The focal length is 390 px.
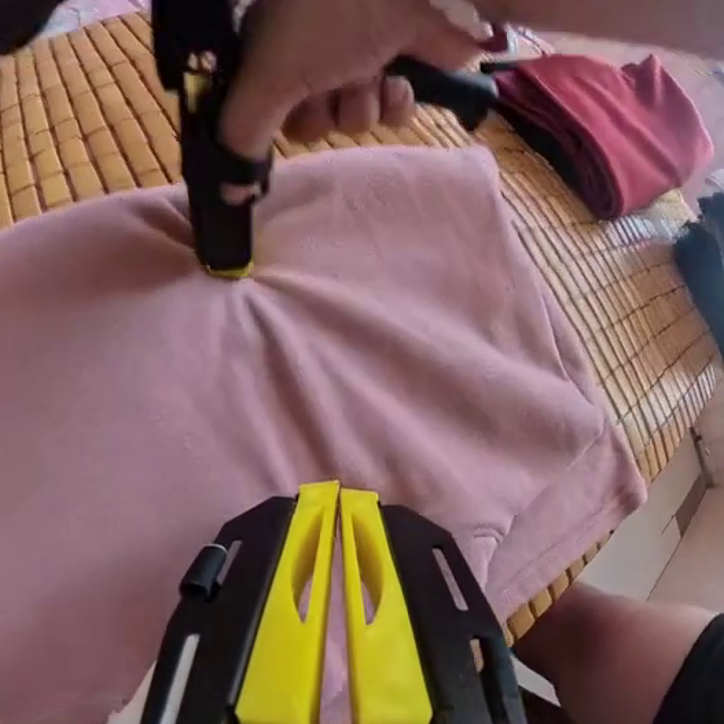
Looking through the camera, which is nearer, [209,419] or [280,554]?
[280,554]

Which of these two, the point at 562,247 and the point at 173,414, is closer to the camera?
the point at 173,414

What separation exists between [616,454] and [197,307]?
12.43 inches

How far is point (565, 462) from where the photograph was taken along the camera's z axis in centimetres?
23.8

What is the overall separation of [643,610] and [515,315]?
0.305m

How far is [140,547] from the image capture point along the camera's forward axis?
15.2 cm

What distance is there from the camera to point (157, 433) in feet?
0.581

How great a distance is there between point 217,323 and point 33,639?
196 millimetres

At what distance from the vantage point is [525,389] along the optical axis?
0.234 meters

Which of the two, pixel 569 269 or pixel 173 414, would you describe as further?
pixel 569 269

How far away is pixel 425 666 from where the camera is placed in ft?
0.182

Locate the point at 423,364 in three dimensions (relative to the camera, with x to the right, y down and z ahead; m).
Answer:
(0.035, 0.001, 0.224)

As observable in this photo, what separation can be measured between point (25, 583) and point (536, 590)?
0.300 metres

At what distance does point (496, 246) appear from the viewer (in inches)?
11.03

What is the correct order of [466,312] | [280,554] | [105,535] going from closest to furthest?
[280,554] < [105,535] < [466,312]

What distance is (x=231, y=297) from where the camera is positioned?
0.219 meters

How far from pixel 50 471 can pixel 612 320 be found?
471 mm

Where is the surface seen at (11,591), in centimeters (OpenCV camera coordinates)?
(-17.8, 9.7, 11.9)

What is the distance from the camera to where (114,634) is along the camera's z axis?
12.9cm

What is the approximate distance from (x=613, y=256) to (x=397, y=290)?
0.333m

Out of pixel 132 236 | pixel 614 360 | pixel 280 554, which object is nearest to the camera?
pixel 280 554

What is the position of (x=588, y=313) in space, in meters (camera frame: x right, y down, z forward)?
(0.215, -0.058, 0.344)

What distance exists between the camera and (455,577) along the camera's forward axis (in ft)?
0.256
